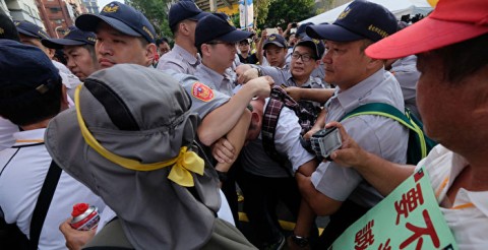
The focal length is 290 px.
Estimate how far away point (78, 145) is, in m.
0.490
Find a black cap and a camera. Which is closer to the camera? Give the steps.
Black cap: pixel (218, 29), depth ≈ 113.8 cm
Camera: pixel (325, 141), depth ≈ 70.0 cm
Compare the depths: 70.0 < 113.8
Answer: camera
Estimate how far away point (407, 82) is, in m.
1.236
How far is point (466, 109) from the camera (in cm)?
45.5
